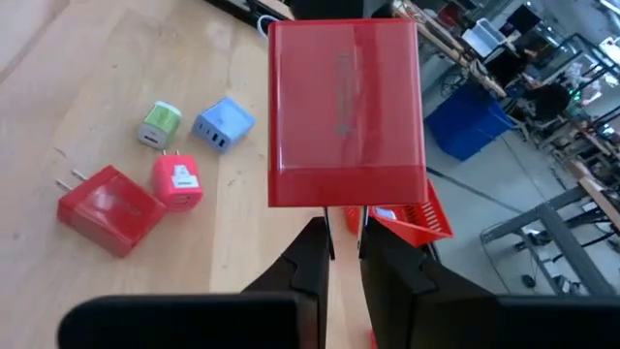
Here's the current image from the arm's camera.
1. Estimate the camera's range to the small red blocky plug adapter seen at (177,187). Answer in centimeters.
I'd say 25.1 cm.
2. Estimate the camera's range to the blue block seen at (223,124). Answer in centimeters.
I'd say 33.2 cm.
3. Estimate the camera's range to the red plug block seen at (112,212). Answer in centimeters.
I'd say 21.7 cm.
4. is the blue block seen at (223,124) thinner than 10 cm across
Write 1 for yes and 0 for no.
1
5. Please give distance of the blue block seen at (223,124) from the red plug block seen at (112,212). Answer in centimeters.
Around 14.7 cm.
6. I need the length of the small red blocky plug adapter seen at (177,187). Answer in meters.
Estimated 0.049 m.
